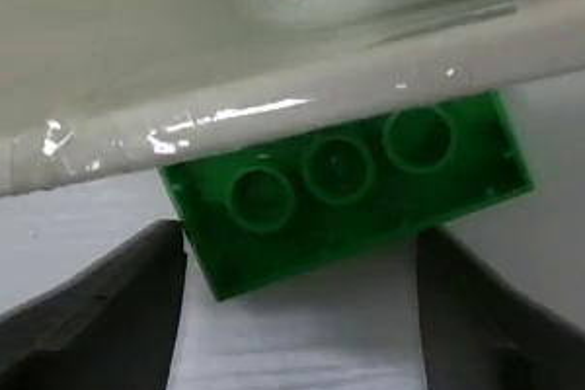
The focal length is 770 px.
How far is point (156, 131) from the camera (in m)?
0.065
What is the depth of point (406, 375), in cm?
15.5
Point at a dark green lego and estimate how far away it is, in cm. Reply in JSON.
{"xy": [277, 209], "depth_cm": 12.9}
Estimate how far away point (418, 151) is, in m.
0.122
